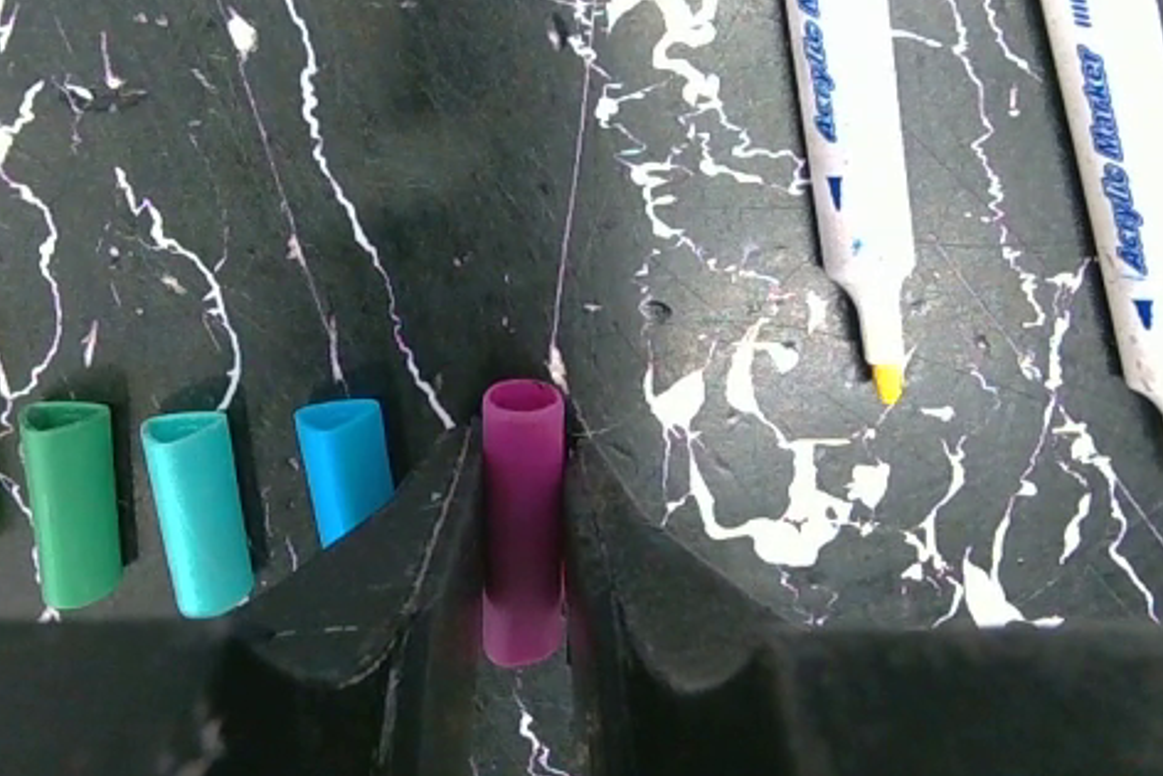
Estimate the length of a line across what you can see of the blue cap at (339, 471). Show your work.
Physical size ≈ 1.2 cm
Edge pixels: (309, 478), (388, 461)
Size in pixels = √((388 − 309)² + (478 − 461)²) = 81 px
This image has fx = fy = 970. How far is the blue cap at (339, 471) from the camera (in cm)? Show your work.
Distance from the camera = focal length × physical size ÷ size in pixels = 970 × 1.2 ÷ 81 = 14.4 cm
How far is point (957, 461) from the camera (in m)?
0.152
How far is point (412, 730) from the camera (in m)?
0.072
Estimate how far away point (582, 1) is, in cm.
13.2
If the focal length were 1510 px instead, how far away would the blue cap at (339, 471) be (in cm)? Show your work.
Distance from the camera = focal length × physical size ÷ size in pixels = 1510 × 1.2 ÷ 81 = 22.4 cm
